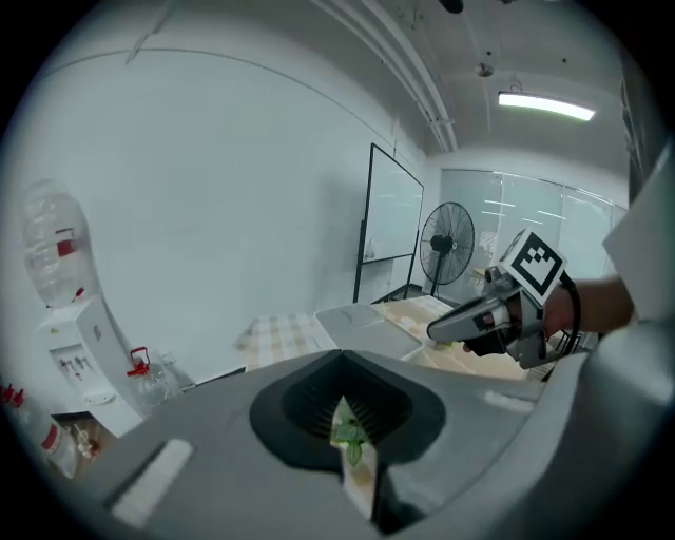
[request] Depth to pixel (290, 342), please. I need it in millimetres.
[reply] Estimated at 445 millimetres.
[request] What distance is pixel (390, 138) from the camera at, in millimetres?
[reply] Around 1479 millimetres.
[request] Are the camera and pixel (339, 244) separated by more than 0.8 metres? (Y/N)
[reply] Y.
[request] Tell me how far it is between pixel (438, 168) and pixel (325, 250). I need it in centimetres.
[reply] They're about 261.6 centimetres apart.
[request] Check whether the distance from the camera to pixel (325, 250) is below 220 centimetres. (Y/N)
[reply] Y.
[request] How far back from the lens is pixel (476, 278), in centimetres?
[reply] Its depth is about 212.4 centimetres.
